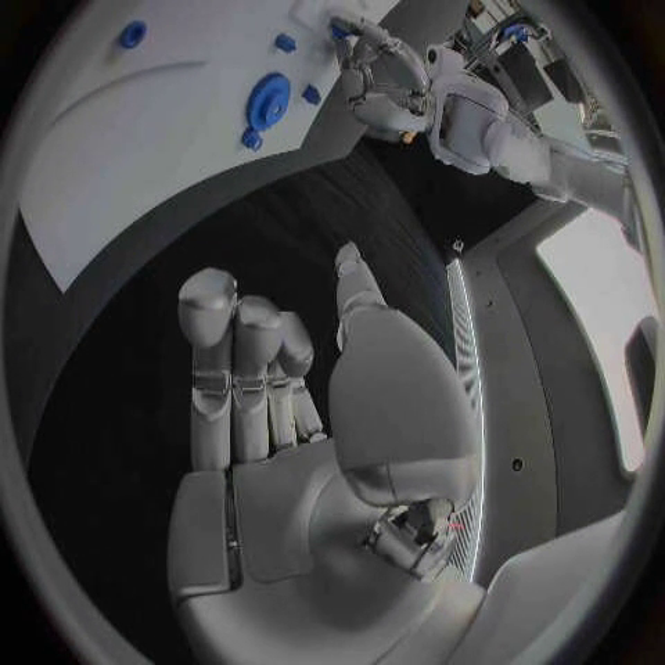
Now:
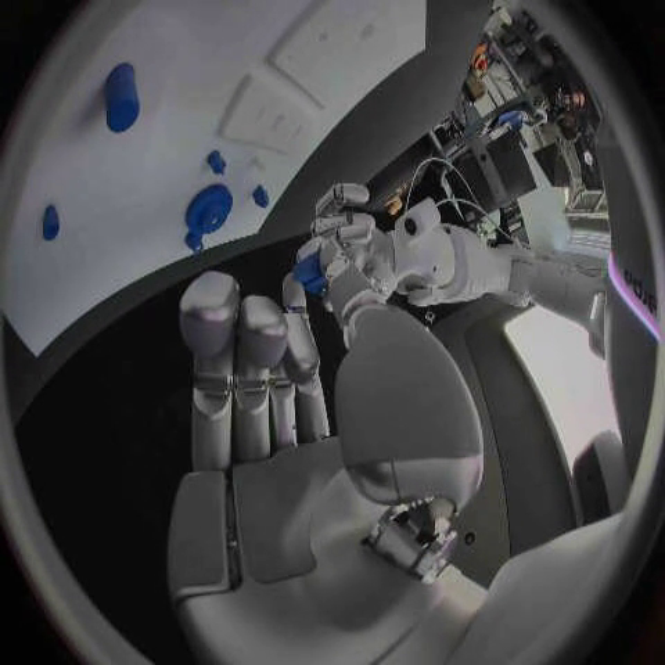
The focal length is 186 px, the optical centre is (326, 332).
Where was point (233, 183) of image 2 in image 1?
[292, 74]
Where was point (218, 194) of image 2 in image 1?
[280, 81]
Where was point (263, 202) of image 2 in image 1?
[315, 101]
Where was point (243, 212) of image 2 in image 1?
[293, 115]
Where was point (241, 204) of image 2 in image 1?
[297, 100]
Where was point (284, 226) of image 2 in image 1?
[320, 146]
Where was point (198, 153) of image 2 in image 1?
[270, 29]
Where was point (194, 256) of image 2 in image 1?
[244, 167]
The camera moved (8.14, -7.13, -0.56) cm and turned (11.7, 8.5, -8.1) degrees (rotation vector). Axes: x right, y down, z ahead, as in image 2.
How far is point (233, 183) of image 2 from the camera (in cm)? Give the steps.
Same point in image 1: (292, 74)
Lens distortion: too large to triangulate
Depth: about 18.3 cm
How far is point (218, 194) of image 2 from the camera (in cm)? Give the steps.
Same point in image 1: (280, 81)
Lens distortion: too large to triangulate
Depth: about 16.5 cm
